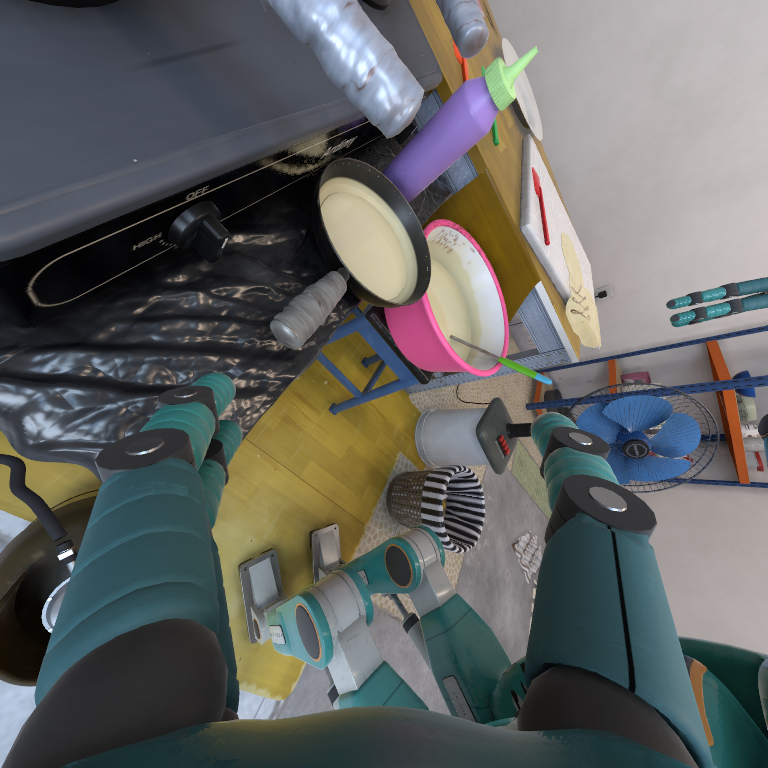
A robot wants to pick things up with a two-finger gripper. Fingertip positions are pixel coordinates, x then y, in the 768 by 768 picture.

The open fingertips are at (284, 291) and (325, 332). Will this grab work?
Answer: Yes

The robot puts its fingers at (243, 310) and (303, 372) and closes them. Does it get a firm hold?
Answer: No

